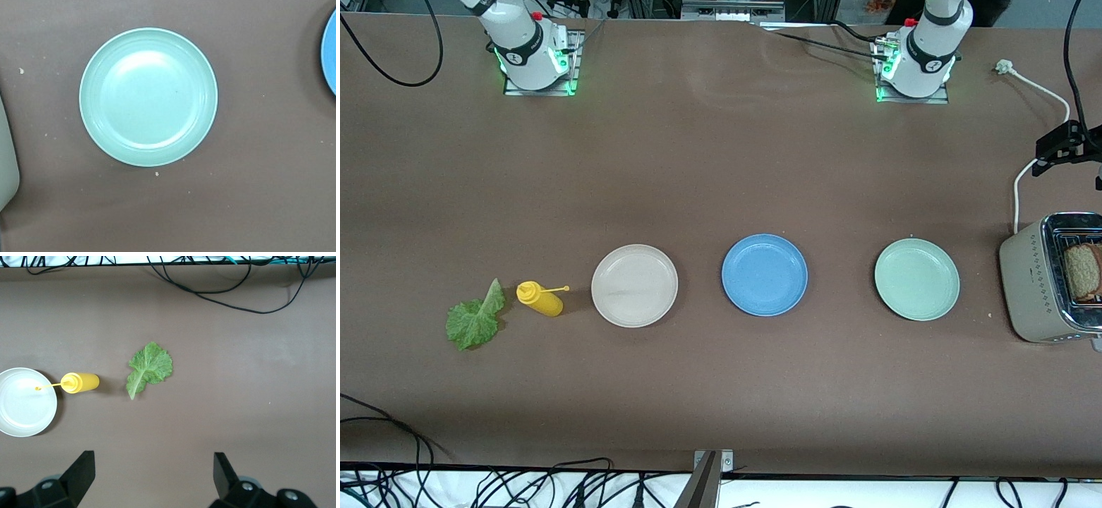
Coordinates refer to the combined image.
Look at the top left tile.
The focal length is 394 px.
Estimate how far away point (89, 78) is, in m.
0.564
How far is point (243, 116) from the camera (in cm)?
59.3
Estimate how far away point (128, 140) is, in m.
0.587
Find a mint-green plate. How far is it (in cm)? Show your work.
Pixel: (148, 95)
Opposite edges: (99, 146), (198, 48)
Size in the image = √((198 − 99)² + (146 − 48)²) = 139 px
True size ≈ 20.0 cm
Distance from the camera = focal length × true size ÷ size in the image = 394 × 20.0 ÷ 139 = 56.7 cm
